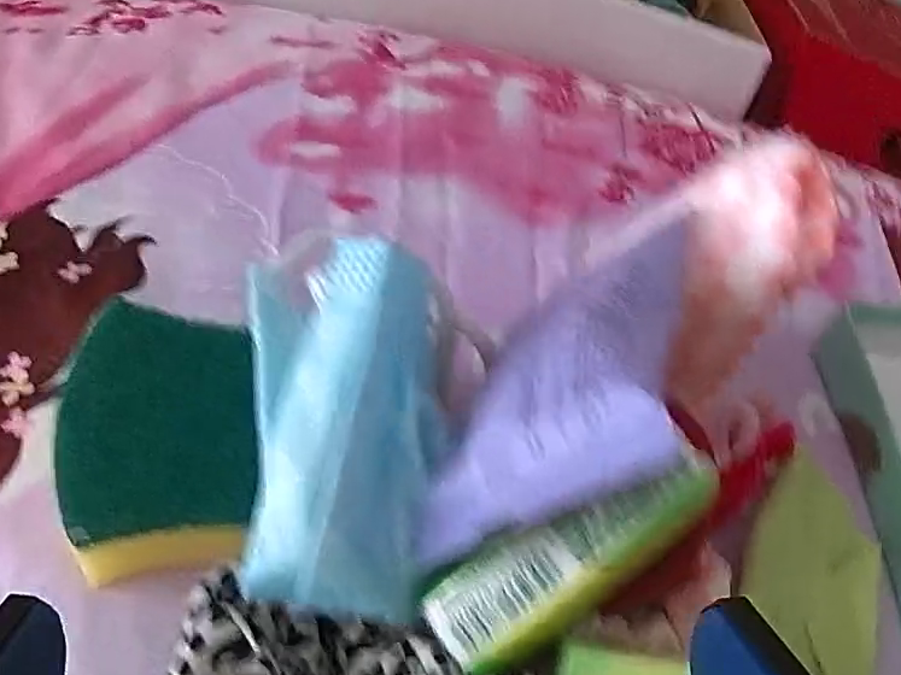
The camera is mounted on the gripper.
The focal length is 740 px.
(1) Need depth of the green-and-yellow sponge from the camera. I need it in metres. Answer in a sentence.
Solution: I'd say 0.183 m.
(2) Roughly how far is the light-blue face mask at (352, 435) from the green-and-yellow sponge at (158, 403) in the actual scene? I need it in metres. Answer in a sentence.
Solution: I get 0.066 m.
(3) How long do you think the light-blue face mask at (352, 435) is? I need it in metres. Tell me briefly.
Solution: Somewhere around 0.077 m.
(4) Estimate the camera's range to the light-blue face mask at (352, 435). I need it in metres. Answer in a sentence.
Solution: The camera is 0.141 m from the light-blue face mask at (352, 435).
(5) More than 0.09 m wide: is that true of the light-blue face mask at (352, 435)? True or false?
Solution: false
